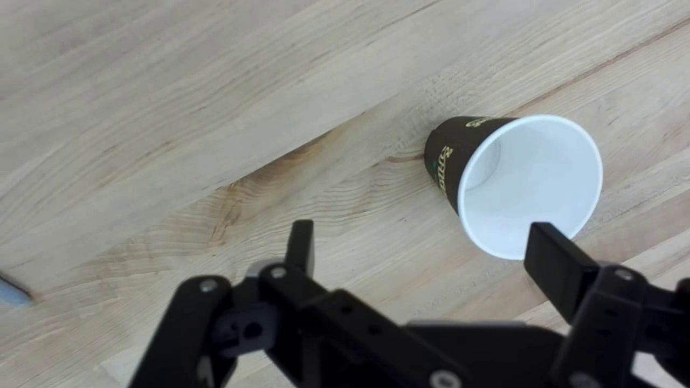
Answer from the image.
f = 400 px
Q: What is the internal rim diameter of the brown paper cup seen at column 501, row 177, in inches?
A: 3.2
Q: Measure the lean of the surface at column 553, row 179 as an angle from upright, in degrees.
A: 1
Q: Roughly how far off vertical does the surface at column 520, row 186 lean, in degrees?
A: 3
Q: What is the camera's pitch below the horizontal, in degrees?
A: 70
